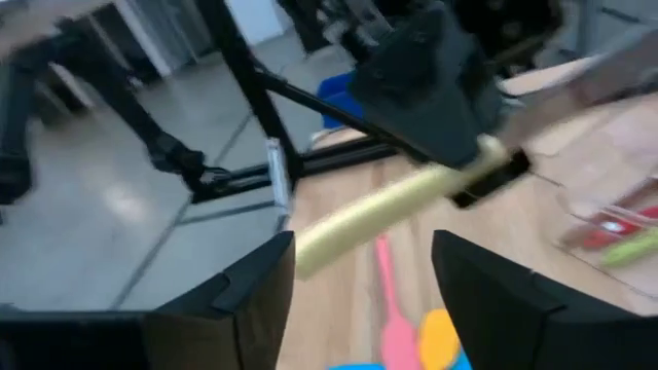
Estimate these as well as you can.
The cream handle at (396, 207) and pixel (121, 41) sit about 6.07 m from each other.
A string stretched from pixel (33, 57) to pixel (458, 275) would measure 0.69 m.
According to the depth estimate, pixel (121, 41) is 4.88 m from the camera.
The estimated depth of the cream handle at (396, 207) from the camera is 0.14 m.
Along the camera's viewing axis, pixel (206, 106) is 4.43 m out.
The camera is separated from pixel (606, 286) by 0.34 m.
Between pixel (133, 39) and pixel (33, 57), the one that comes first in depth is pixel (33, 57).
